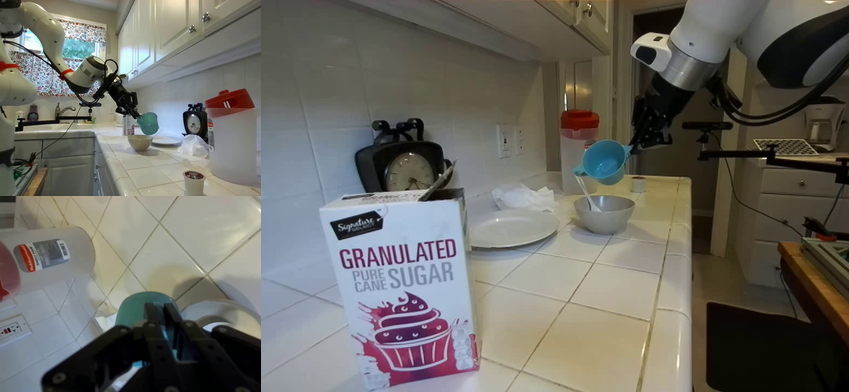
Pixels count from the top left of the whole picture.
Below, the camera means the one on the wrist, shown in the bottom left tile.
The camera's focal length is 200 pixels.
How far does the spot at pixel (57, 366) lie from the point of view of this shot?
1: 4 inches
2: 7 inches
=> 1
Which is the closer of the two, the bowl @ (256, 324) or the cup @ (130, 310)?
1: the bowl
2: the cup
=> 2
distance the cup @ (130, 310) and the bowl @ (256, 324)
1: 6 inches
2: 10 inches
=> 1
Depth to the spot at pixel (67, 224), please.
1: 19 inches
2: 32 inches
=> 1
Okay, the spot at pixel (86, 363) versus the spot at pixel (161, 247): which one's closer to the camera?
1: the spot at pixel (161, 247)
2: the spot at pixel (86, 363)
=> 2
